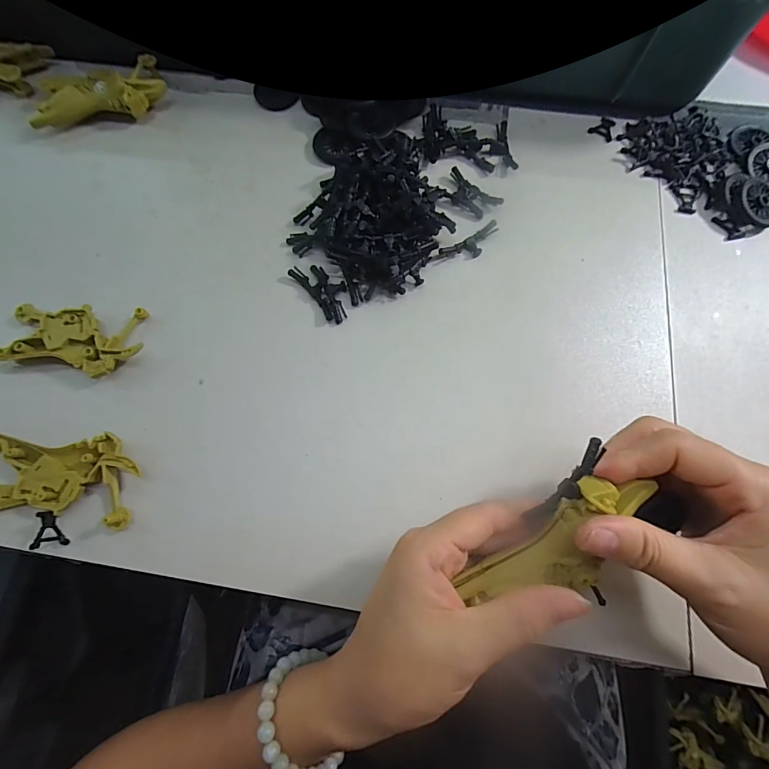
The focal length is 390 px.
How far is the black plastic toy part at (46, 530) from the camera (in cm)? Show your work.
Opposite edges: (31, 542), (70, 542)
True size ≈ 2.2 cm
Apparent size = 70 - 31 = 39 px
Distance from the camera = focal length × true size / apparent size = 390 × 2.2 / 39 = 22.0 cm
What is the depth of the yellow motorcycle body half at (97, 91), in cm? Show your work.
Opposite edges: (28, 121), (167, 87)
True size ≈ 11.9 cm
Apparent size = √((167 - 28)² + (121 - 87)²) = 143 px
Distance from the camera = focal length × true size / apparent size = 390 × 11.9 / 143 = 32.5 cm
